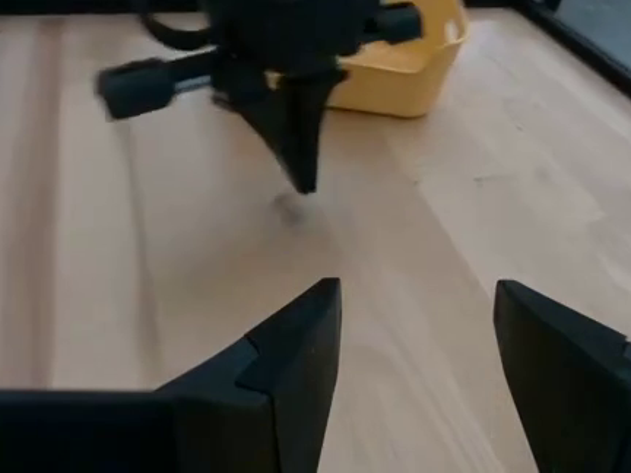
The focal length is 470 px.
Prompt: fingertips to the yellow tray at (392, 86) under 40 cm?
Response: Yes

